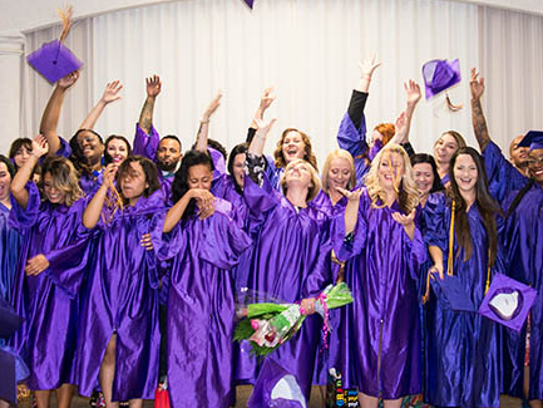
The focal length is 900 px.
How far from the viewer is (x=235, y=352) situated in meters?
4.74

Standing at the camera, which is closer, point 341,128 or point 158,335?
point 158,335

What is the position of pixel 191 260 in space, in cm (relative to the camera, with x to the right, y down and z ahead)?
(-41, 29, 463)

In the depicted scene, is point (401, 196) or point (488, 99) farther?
point (488, 99)

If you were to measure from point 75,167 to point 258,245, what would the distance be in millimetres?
1331

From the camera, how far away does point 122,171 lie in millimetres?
4658

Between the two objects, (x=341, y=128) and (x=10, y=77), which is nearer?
(x=341, y=128)

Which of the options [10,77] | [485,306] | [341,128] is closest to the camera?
[485,306]

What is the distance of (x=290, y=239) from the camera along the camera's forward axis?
15.4 feet

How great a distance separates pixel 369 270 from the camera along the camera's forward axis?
15.1ft

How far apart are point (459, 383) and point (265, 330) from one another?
1.02 m

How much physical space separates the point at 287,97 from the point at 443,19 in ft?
4.80

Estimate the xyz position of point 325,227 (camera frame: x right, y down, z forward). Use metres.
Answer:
(0.28, 0.12, 4.64)

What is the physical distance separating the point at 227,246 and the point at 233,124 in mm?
3039

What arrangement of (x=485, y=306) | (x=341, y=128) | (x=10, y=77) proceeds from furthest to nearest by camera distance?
1. (x=10, y=77)
2. (x=341, y=128)
3. (x=485, y=306)

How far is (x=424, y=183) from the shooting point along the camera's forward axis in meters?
4.66

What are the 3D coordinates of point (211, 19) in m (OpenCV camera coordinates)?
(-0.51, -1.55, 7.54)

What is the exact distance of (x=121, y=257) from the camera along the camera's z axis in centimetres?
466

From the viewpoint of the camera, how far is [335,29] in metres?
7.47

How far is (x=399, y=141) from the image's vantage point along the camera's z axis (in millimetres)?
5392

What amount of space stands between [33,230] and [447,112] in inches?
154

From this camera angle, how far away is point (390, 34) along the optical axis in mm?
7446

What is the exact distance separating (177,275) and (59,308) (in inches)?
25.9
